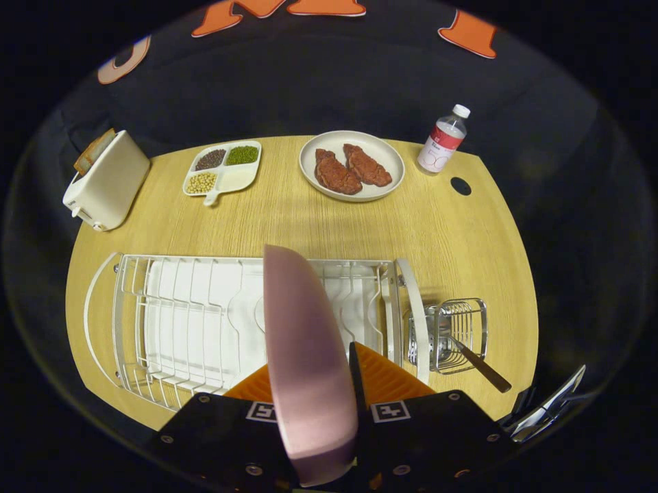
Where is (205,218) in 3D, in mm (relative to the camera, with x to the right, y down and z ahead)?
(-217, -59, 350)

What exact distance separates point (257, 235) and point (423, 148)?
0.373 meters

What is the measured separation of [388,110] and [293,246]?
415mm

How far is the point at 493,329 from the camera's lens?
0.942ft

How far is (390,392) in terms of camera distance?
0.077 metres

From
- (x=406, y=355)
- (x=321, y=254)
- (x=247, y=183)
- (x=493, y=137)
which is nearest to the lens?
(x=406, y=355)

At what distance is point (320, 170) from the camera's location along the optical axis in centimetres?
38.8

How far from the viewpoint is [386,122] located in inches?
17.68

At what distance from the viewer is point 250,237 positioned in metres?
0.339

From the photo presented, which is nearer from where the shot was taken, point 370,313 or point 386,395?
point 386,395

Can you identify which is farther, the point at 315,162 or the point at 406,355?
the point at 315,162

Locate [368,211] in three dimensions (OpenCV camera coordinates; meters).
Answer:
(0.067, -0.069, 0.374)

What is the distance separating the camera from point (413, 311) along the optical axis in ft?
0.602

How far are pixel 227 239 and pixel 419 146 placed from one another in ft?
1.592

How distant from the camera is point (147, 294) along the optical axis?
0.273 metres

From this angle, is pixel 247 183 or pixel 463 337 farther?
pixel 247 183

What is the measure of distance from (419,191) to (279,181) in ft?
0.878

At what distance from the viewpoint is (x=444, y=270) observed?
1.091 ft

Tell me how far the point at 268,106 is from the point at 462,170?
48.6 centimetres

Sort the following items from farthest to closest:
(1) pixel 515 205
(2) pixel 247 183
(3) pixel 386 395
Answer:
(1) pixel 515 205 > (2) pixel 247 183 > (3) pixel 386 395

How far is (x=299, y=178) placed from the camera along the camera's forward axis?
0.396 m

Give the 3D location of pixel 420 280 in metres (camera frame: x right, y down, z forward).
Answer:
(0.141, 0.059, 0.323)

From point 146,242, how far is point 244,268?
229 millimetres
